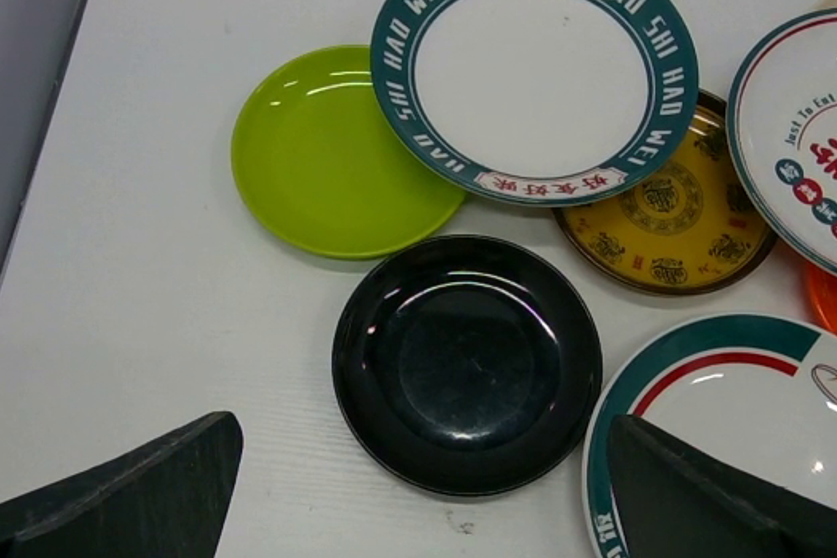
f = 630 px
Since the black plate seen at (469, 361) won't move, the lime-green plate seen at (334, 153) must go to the right in the image to meet it.
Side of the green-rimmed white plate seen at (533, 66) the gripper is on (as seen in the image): left
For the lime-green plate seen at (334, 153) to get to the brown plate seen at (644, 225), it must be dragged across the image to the right.
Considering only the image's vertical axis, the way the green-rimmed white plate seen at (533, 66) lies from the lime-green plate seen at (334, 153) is up.
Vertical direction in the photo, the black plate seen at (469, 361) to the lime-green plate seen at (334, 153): up.
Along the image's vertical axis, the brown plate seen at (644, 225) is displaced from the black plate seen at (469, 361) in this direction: up.
